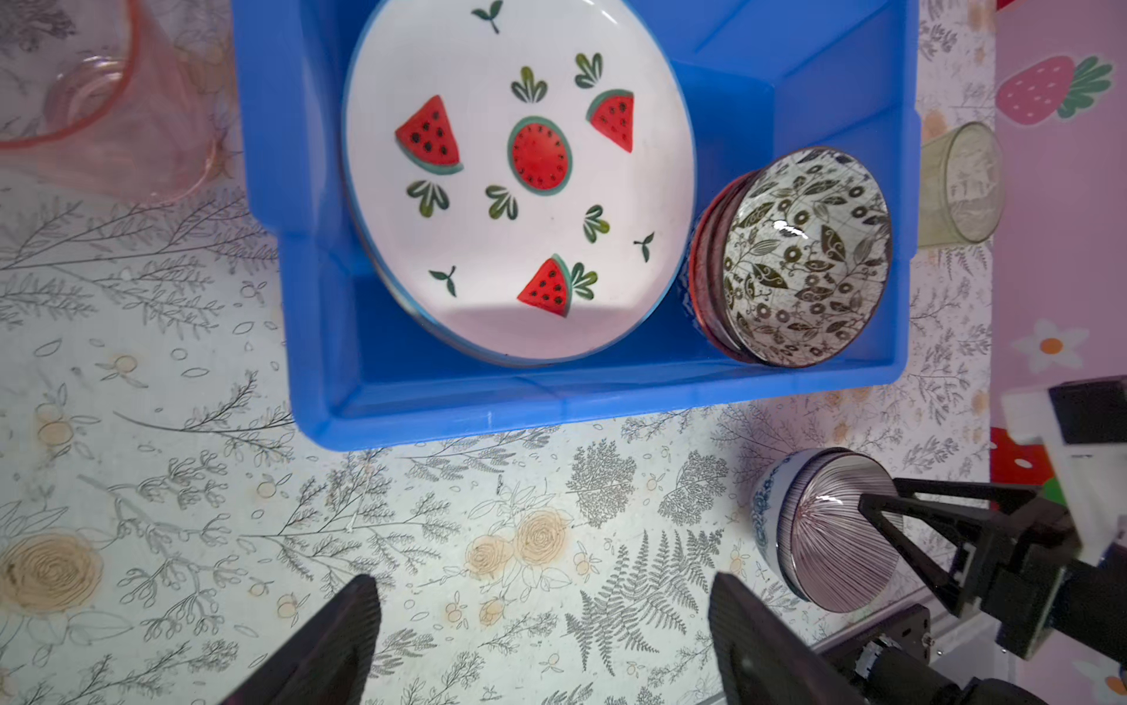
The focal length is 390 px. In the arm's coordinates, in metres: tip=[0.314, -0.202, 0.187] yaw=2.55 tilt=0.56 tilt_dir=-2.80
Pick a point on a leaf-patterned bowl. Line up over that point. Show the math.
Leaf-patterned bowl: pixel (805, 256)
Where the gripper would land: (448, 444)
Error right in the picture ≈ 0.237 m
Error up in the picture ≈ 0.121 m
Picture right, in the arm's axes = (cos(yaw), sin(yaw)) = (cos(2.55), sin(2.55)) = (-0.830, 0.558)
Picture up, in the arm's axes = (-sin(yaw), cos(yaw)) = (-0.558, -0.830)
Move = error right × picture right + error up × picture up = 0.237 × (-0.830, 0.558) + 0.121 × (-0.558, -0.830) = (-0.264, 0.032) m
Target = tip + move = (0.314, -0.202) + (-0.264, 0.032) = (0.050, -0.170) m
Length of the move = √((-0.264)² + 0.032²) = 0.266 m
Lined up before the move (within 0.02 m)? 0.266 ≥ 0.02, so no
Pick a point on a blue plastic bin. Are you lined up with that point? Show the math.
Blue plastic bin: pixel (549, 415)
Where the gripper would land: (448, 444)
Error right in the picture ≈ 0.032 m
Error up in the picture ≈ 0.029 m
Picture right, in the arm's axes = (cos(yaw), sin(yaw)) = (cos(2.55), sin(2.55)) = (-0.830, 0.558)
Picture up, in the arm's axes = (-sin(yaw), cos(yaw)) = (-0.558, -0.830)
Move = error right × picture right + error up × picture up = 0.032 × (-0.830, 0.558) + 0.029 × (-0.558, -0.830) = (-0.043, -0.006) m
Target = tip + move = (0.314, -0.202) + (-0.043, -0.006) = (0.271, -0.208) m
Length of the move = √((-0.043)² + (-0.006)²) = 0.043 m
Lined up (within 0.02 m)? 0.043 ≥ 0.02, so no
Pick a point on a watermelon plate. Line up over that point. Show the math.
Watermelon plate: pixel (518, 183)
Where the gripper would land: (448, 444)
Error right in the picture ≈ 0.035 m
Error up in the picture ≈ 0.149 m
Picture right, in the arm's axes = (cos(yaw), sin(yaw)) = (cos(2.55), sin(2.55)) = (-0.830, 0.558)
Picture up, in the arm's axes = (-sin(yaw), cos(yaw)) = (-0.558, -0.830)
Move = error right × picture right + error up × picture up = 0.035 × (-0.830, 0.558) + 0.149 × (-0.558, -0.830) = (-0.112, -0.104) m
Target = tip + move = (0.314, -0.202) + (-0.112, -0.104) = (0.202, -0.306) m
Length of the move = √((-0.112)² + (-0.104)²) = 0.153 m
Lined up before the move (within 0.02 m)? 0.153 ≥ 0.02, so no
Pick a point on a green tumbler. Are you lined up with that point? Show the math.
Green tumbler: pixel (960, 183)
Where the gripper would land: (448, 444)
Error right in the picture ≈ 0.357 m
Error up in the picture ≈ 0.175 m
Picture right, in the arm's axes = (cos(yaw), sin(yaw)) = (cos(2.55), sin(2.55)) = (-0.830, 0.558)
Picture up, in the arm's axes = (-sin(yaw), cos(yaw)) = (-0.558, -0.830)
Move = error right × picture right + error up × picture up = 0.357 × (-0.830, 0.558) + 0.175 × (-0.558, -0.830) = (-0.394, 0.054) m
Target = tip + move = (0.314, -0.202) + (-0.394, 0.054) = (-0.080, -0.148) m
Length of the move = √((-0.394)² + 0.054²) = 0.398 m
Lined up (within 0.02 m)? 0.398 ≥ 0.02, so no
